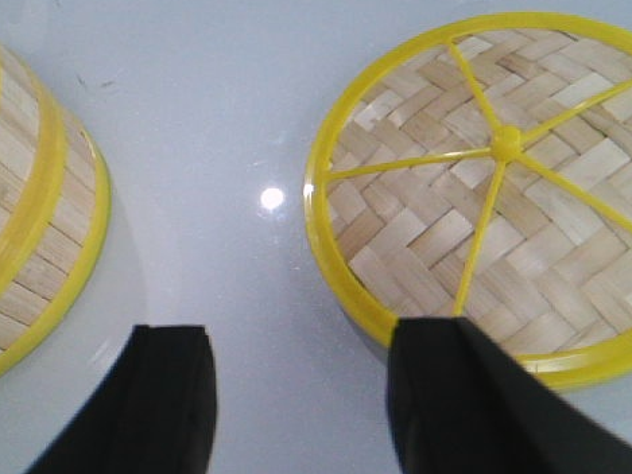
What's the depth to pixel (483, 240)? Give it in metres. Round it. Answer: roughly 0.32 m
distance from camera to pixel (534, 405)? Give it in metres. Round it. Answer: roughly 0.08 m
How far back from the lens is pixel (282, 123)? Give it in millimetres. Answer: roughly 423 mm
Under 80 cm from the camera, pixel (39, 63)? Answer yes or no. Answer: yes
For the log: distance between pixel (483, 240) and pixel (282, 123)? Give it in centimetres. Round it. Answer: roughly 16 cm
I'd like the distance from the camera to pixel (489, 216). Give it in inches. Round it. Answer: roughly 13 in
